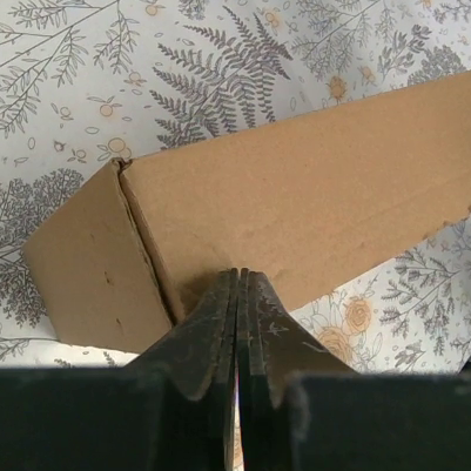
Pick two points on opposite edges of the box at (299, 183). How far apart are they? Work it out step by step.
Actual span ≈ 5.8 cm
Opposite edges: (282, 122), (330, 290)
Span in pixels = √((330 - 282)² + (290 - 122)²) = 175 px
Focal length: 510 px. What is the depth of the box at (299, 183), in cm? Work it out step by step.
Distance from the camera = focal length × actual span / span in pixels = 510 × 5.8 / 175 = 16.9 cm
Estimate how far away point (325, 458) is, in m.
0.030
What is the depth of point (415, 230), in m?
0.192
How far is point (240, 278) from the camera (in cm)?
13.4
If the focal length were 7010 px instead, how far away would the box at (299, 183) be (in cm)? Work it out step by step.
Distance from the camera = focal length × actual span / span in pixels = 7010 × 5.8 / 175 = 232.3 cm
